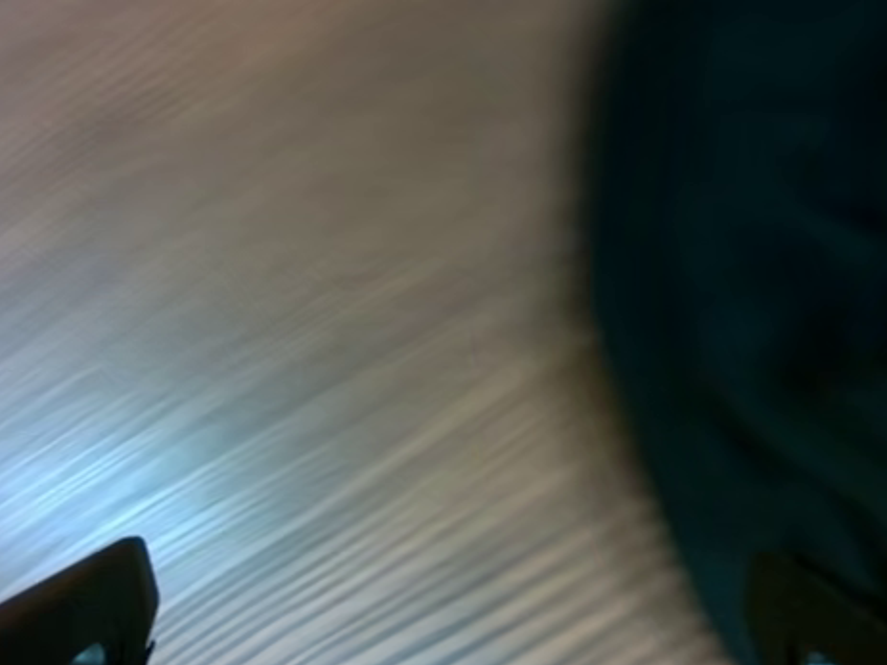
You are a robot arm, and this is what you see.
Is the black fabric at (836,156) at a distance of less than 10 inches from the tips of the gripper fingers? Yes or no?
Yes

